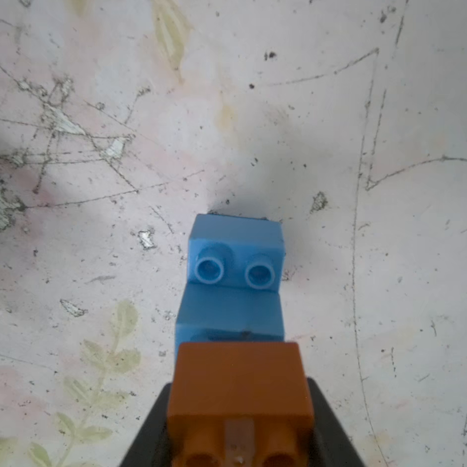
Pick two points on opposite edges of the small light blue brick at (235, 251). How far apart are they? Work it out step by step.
Actual size ~ 3.1 cm
Edge pixels: (189, 247), (284, 257)
Apparent size = sqrt((284 - 189)**2 + (257 - 247)**2) = 96 px
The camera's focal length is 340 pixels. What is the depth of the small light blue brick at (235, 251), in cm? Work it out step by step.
Depth = focal length * actual size / apparent size = 340 * 3.1 / 96 = 11.0 cm
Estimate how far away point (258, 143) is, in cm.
15.3
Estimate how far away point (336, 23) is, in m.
0.14
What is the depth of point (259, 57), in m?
0.14
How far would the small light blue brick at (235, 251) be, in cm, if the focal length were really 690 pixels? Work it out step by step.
Depth = focal length * actual size / apparent size = 690 * 3.1 / 96 = 22.3 cm
